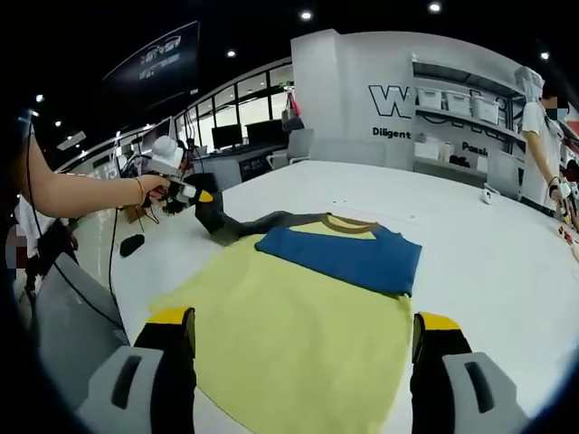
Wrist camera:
Operator: At what distance from the camera does pixel (x=390, y=230) appear (inches)?
Robot: approximately 16 in
Operator: If I'm looking through this camera, how far away is pixel (x=282, y=281) (inches)?
Robot: approximately 11 in
Operator: Of pixel (x=382, y=183) and pixel (x=252, y=350), which has the smaller depth?
Robot: pixel (x=252, y=350)
